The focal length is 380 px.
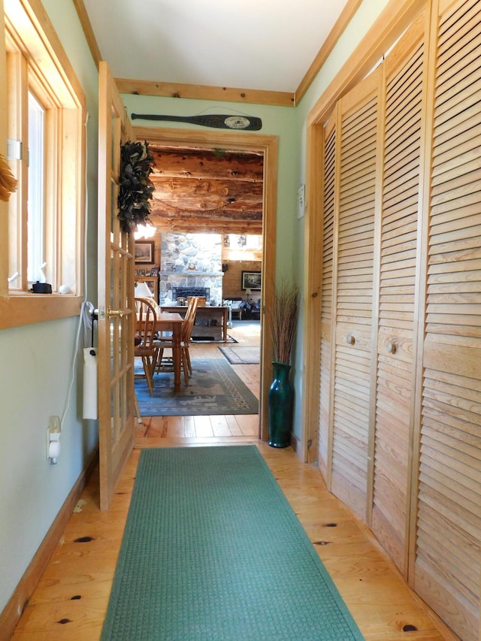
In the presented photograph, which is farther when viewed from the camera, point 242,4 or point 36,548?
point 242,4

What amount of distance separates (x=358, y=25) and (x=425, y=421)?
1740 mm

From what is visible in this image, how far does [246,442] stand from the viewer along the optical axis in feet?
8.57

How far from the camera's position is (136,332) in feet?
13.8

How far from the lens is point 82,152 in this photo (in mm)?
1779

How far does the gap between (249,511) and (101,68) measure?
209 cm

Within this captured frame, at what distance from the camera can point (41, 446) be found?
4.47 feet

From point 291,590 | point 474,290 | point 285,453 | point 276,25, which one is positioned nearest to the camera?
point 474,290

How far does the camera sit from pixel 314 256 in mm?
2217

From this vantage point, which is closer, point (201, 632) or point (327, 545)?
point (201, 632)

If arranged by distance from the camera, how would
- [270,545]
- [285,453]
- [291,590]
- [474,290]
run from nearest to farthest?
[474,290] → [291,590] → [270,545] → [285,453]

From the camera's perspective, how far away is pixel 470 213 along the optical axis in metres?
1.04

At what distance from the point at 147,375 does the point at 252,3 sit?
3015 mm

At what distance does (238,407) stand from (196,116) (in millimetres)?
2349

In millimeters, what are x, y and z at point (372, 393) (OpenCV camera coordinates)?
(554, 306, 1578)

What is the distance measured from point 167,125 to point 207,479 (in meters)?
2.21

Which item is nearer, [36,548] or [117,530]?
[36,548]

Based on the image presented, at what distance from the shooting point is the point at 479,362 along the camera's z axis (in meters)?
1.02

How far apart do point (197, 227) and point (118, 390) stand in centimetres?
712

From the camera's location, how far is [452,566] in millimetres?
1105

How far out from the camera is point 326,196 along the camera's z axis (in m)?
2.15

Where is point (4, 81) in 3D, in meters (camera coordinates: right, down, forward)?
(-0.64, -0.65, 1.02)

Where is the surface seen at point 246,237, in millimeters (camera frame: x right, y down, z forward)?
(210, -2749, 12375)
